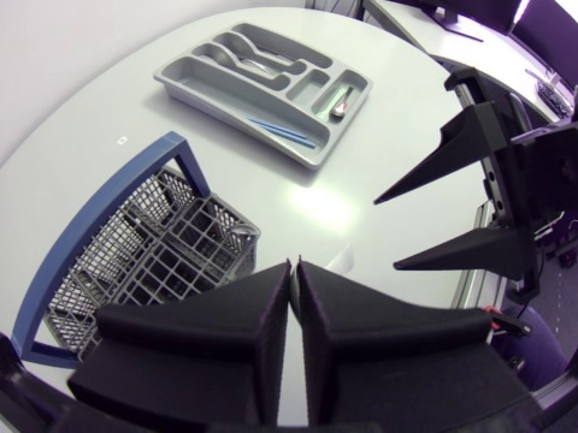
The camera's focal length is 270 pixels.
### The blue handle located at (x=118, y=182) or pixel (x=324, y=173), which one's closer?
the blue handle located at (x=118, y=182)

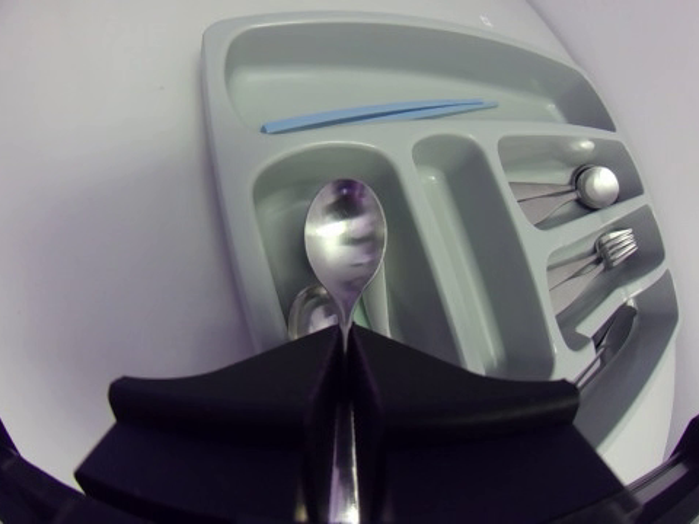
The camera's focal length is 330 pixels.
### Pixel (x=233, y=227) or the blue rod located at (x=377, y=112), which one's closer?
pixel (x=233, y=227)

